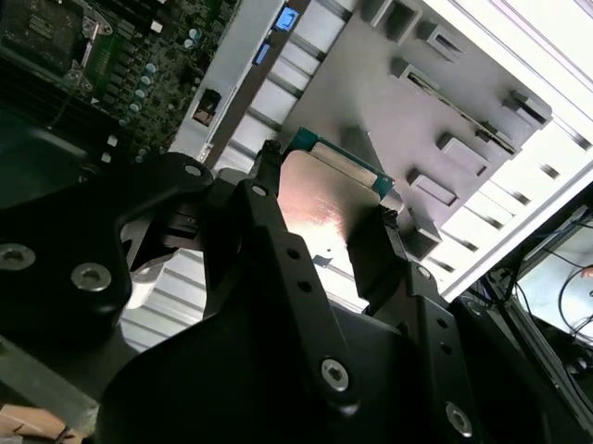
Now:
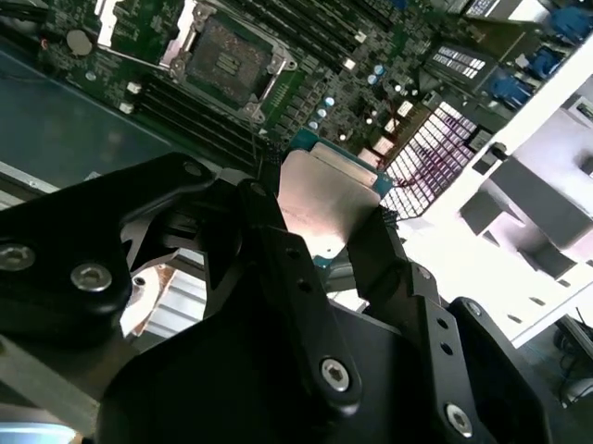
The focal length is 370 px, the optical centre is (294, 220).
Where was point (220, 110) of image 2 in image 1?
[45, 77]
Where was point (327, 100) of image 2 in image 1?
[147, 66]
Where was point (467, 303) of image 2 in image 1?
on the gripper
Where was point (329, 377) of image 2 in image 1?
on the gripper
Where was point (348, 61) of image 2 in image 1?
[154, 23]
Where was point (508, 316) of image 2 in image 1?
hidden
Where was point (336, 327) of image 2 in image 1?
on the gripper
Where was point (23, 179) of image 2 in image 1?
out of view
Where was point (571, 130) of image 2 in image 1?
[419, 103]
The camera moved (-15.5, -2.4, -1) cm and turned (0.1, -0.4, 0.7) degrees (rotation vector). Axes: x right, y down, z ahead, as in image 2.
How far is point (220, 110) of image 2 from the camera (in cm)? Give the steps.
Match in image 1: (45, 77)
Lens distortion: small
With the camera's turn undone = (45, 77) rotated by (-0.1, 0.4, -0.7) degrees = (47, 81)
Shift in x = 47 - 220 = -173 px
Pixels from centre = 47 - 294 = -247 px
Depth = (focal length × move right - pixels from centre × move ahead) / shift = (370 × (-15.5) - (-247) × (-1)) / (-173) = (-5735 - 247) / (-173) = -5982 / (-173) = 34.6 cm
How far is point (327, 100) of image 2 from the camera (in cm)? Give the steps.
Match in image 1: (147, 66)
Lens distortion: small
With the camera's turn undone = (147, 66) rotated by (-0.1, 0.4, -0.7) degrees = (148, 69)
Shift in x = 148 - 327 = -179 px
Pixels from centre = 148 - 294 = -146 px
Depth = (focal length × move right - pixels from centre × move ahead) / shift = (370 × (-15.5) - (-146) × (-1)) / (-179) = (-5735 - 146) / (-179) = -5881 / (-179) = 32.9 cm
